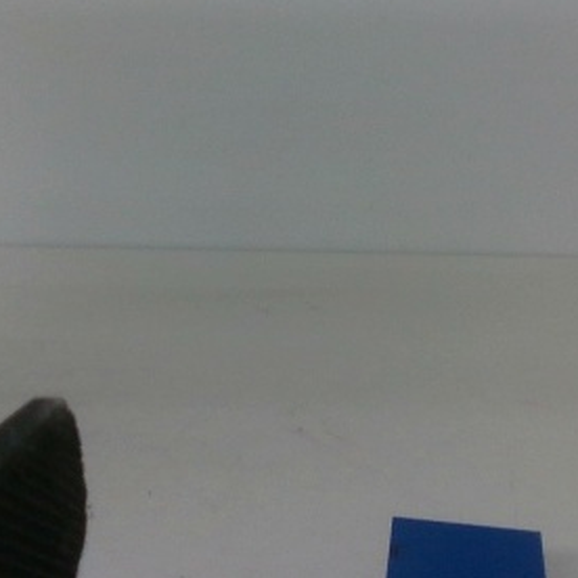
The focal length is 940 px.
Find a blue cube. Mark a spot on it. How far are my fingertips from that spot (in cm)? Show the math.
Where the fingertips would meet: pixel (367, 469), depth ≈ 11.9 cm
Blue cube: pixel (468, 551), depth ≈ 32.7 cm
Ahead = object depth − fingertip depth = 32.7 − 11.9 = 20.8 cm
Right of the fingertips ≈ 4.8 cm
Down from the fingertips ≈ 8.4 cm
Distance = √(ahead² + right² + down²) = √(20.8² + 4.8² + 8.4²) = 22.9 cm
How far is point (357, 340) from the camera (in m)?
0.548
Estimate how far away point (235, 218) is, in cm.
66.3
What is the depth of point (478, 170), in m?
0.643
